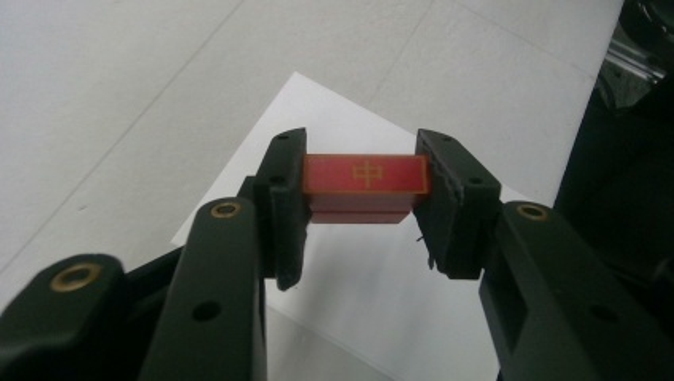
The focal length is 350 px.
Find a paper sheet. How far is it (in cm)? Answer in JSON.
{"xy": [401, 315], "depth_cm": 15.1}
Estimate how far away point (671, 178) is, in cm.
22.1
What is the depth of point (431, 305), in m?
0.153
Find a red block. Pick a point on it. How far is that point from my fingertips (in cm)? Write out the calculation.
Where the fingertips would meet: pixel (352, 175), depth ≈ 10.8 cm
Red block: pixel (363, 188), depth ≈ 8.7 cm
Forward = object depth − fingertip depth = 8.7 − 10.8 = -2.1 cm
Right of the fingertips ≈ 0.2 cm
Down from the fingertips ≈ 0.4 cm
Distance = √(forward² + right² + down²) = √((-2.1)² + 0.2² + 0.4²) = 2.1 cm
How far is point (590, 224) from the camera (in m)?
0.211
